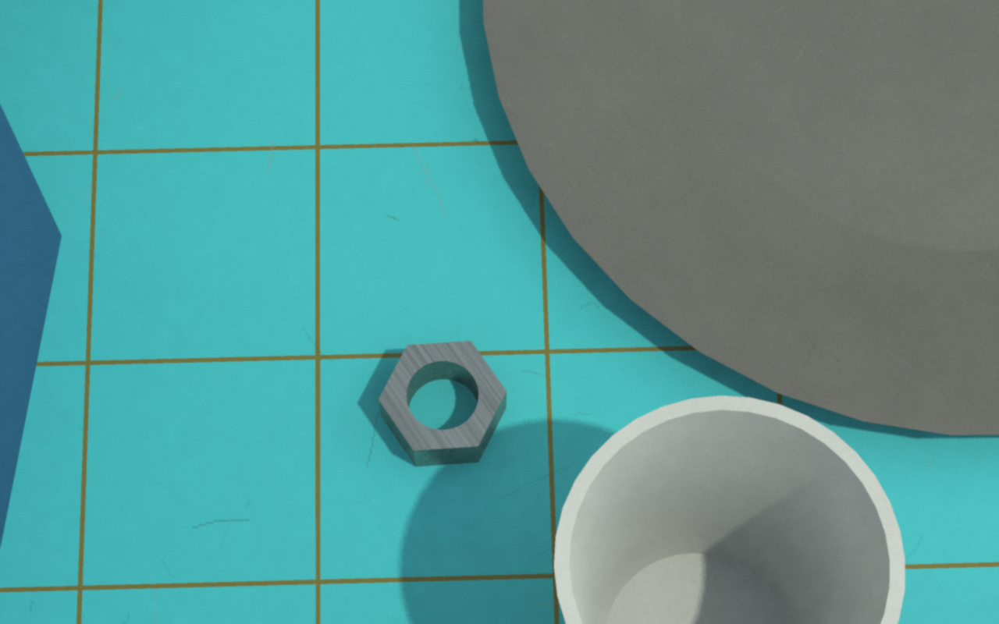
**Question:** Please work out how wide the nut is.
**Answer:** 29 mm

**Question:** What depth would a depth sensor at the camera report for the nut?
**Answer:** 546 mm

